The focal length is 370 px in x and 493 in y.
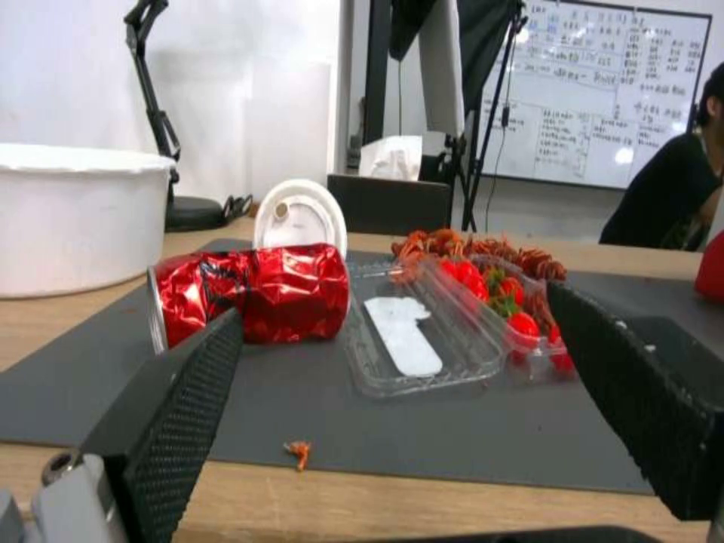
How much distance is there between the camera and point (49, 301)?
320 mm

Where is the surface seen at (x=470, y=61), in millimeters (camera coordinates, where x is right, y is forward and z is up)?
(382, 1263, 552)

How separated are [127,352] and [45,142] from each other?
0.71m

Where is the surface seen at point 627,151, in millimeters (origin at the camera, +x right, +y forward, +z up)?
(1808, 2459, 626)

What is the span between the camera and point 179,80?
2.408ft

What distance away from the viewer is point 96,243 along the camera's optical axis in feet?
1.10

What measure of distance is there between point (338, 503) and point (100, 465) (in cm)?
10.8

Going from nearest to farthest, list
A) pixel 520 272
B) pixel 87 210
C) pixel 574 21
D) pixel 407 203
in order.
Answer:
pixel 87 210, pixel 520 272, pixel 407 203, pixel 574 21

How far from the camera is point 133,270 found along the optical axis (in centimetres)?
37.6

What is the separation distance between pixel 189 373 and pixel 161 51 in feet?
2.67

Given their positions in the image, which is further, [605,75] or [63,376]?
[605,75]

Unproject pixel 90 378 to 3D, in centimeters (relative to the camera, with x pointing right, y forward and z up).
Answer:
(-16.7, 22.4, -4.8)

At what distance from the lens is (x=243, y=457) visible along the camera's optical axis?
6.87 inches

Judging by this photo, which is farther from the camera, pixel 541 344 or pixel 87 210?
pixel 87 210

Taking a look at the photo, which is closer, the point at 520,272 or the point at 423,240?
the point at 520,272

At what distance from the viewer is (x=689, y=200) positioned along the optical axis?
1498 mm

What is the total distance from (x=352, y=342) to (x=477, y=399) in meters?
0.10

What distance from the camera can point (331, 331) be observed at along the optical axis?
0.28m

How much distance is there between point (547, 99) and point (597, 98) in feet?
1.09

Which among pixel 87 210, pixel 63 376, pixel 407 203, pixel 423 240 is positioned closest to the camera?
pixel 63 376

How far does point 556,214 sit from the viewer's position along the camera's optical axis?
2714mm

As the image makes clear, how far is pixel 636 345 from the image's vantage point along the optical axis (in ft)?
0.26

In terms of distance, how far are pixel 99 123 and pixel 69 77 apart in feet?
0.26
